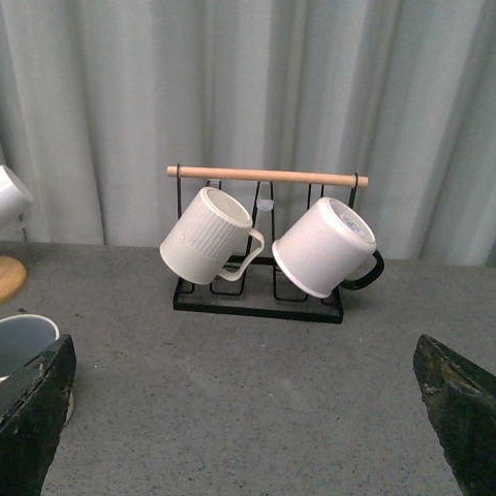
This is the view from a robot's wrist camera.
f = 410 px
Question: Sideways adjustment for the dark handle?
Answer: 175 mm to the right.

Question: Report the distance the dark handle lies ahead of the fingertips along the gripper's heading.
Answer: About 348 mm.

